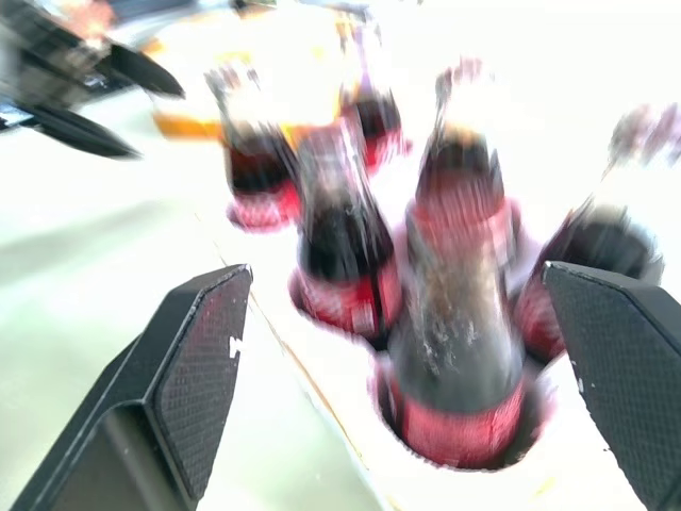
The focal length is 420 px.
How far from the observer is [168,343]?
63 millimetres

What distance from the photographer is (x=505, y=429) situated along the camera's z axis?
0.459 ft

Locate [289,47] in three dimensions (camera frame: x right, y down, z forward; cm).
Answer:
(-5.2, -24.2, 48.9)

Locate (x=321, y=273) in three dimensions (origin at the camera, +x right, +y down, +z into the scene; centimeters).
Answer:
(-0.6, 0.8, 19.3)

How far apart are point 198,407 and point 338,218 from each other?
12.2 centimetres

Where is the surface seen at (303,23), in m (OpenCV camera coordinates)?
(-0.039, -0.293, 0.532)

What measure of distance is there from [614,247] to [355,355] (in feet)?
0.36

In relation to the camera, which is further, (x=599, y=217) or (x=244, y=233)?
(x=244, y=233)

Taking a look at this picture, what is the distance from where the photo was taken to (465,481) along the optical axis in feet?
0.43

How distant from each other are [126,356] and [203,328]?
13mm

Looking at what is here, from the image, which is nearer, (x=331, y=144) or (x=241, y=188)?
(x=331, y=144)

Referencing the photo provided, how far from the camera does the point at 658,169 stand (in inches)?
5.41

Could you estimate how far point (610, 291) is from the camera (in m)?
0.08

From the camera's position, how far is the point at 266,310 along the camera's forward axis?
0.21m

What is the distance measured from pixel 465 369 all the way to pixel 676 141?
10.1 centimetres

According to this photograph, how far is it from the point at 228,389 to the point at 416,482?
3.22 inches

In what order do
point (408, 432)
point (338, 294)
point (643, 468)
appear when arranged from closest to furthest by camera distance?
1. point (643, 468)
2. point (408, 432)
3. point (338, 294)

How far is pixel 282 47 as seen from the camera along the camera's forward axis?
49.0cm

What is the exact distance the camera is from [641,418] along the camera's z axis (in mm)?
69

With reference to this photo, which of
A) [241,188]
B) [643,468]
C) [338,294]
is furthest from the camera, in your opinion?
[241,188]

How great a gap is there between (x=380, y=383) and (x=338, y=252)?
5.8 centimetres

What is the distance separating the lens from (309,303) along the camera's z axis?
0.21 metres
